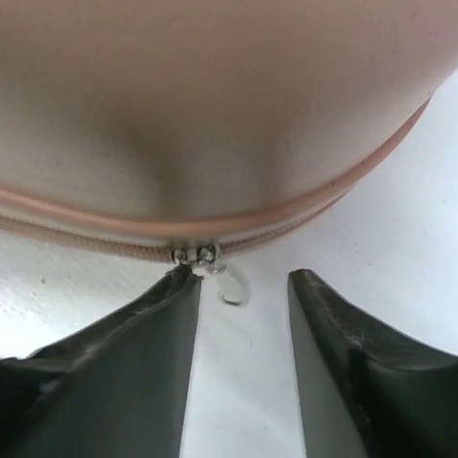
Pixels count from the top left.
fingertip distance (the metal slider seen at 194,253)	2 centimeters
